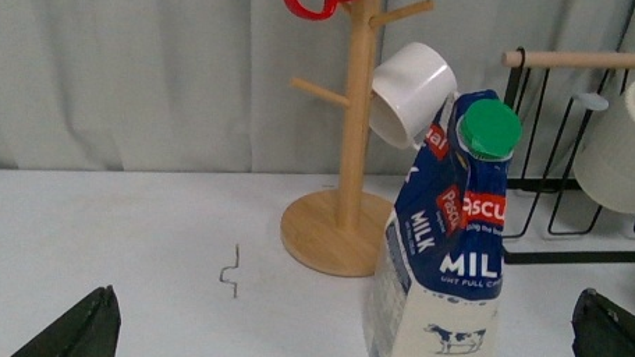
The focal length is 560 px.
<question>In the left-right direction, how far is the milk from the fingers in cm? Use signs: + is left.</question>
<answer>-7.8</answer>
<question>Along the line the hand is pointing, how far ahead of the fingertips does the milk lie in cm?</question>
<answer>16.9</answer>
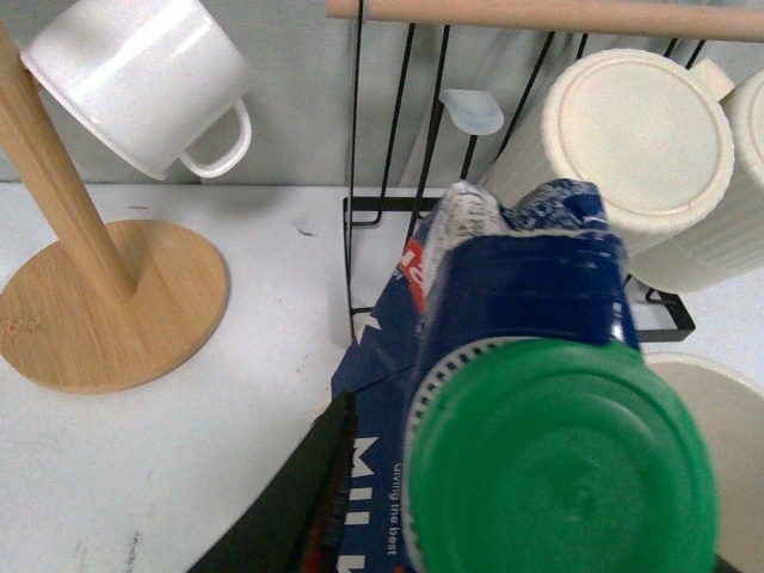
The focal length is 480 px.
<question>In the left-right direction, how far is the green cap from the fingers in cm? Count left as positive.</question>
<answer>-1.2</answer>
<question>Along the line the hand is pointing, how far ahead of the fingertips does the small white mug lie in cm?</question>
<answer>12.0</answer>
